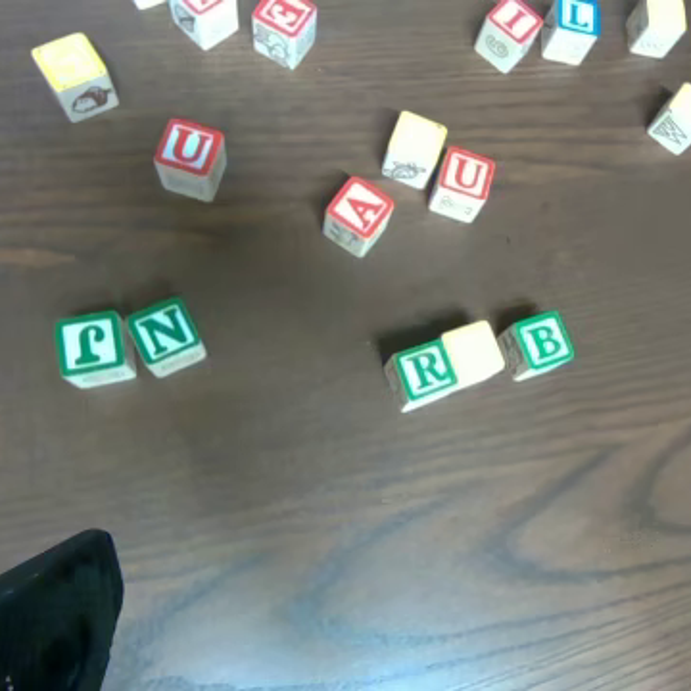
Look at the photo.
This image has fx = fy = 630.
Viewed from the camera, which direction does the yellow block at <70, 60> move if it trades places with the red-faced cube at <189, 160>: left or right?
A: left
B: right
B: right
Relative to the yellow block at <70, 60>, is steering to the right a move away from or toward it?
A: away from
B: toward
A: away from
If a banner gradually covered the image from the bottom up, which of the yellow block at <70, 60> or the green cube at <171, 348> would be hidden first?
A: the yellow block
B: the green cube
B: the green cube
